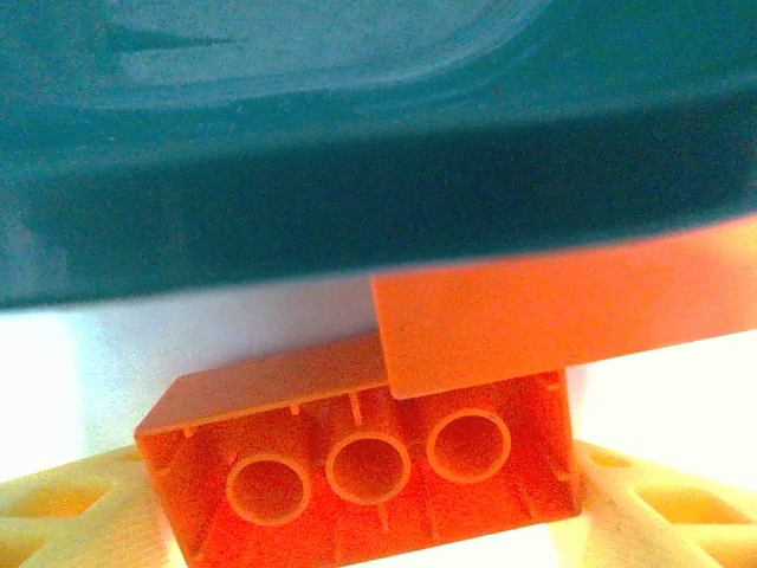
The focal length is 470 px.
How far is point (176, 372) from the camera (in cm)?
9.0
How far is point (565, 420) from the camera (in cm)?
7.1
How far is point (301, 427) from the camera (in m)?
0.076
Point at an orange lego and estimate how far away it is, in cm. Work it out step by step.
Location: (285, 460)
Edge pixels: (158, 492), (566, 406)
Size in pixels = sqrt((566 - 158)^2 + (492 - 406)^2) = 417 px
True size ≈ 6.3 cm
Distance = focal length * true size / size in pixels = 470 * 6.3 / 417 = 7.1 cm
